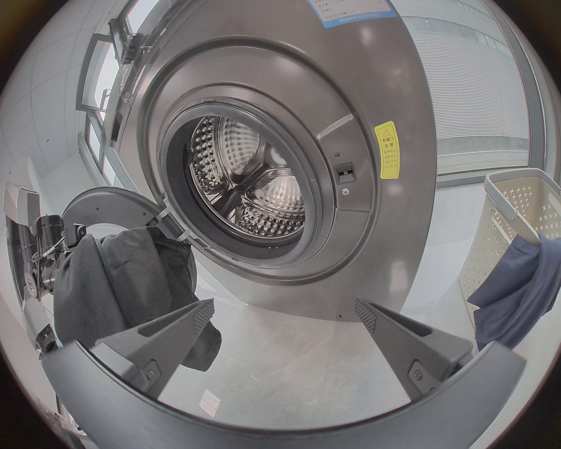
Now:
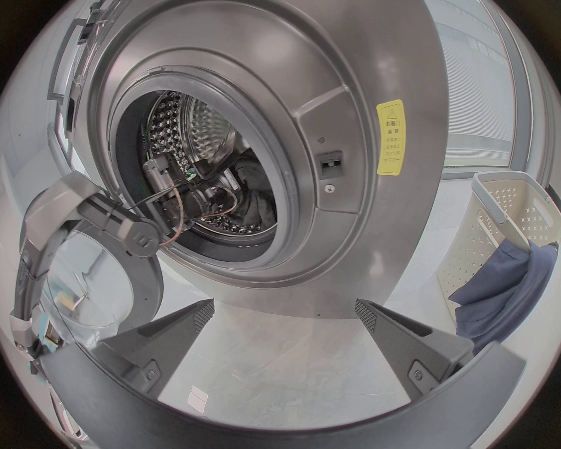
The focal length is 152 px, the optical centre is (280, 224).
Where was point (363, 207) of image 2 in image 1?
[373, 206]
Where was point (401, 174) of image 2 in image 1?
[400, 177]
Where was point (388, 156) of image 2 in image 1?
[387, 164]
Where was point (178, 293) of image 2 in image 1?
[206, 294]
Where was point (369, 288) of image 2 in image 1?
[386, 285]
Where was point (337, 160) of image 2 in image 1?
[349, 169]
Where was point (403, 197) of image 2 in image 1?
[405, 195]
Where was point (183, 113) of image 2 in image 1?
[217, 130]
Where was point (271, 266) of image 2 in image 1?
[297, 262]
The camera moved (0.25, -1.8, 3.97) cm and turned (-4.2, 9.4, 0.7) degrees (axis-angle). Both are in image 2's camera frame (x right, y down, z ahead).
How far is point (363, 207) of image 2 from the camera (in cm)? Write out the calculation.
Same point in image 1: (373, 206)
Lens distortion: too large to triangulate
Depth by eye ~ 12.7 cm
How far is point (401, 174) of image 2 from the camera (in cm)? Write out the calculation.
Same point in image 1: (400, 177)
Lens distortion: too large to triangulate
Depth by eye ~ 9.5 cm
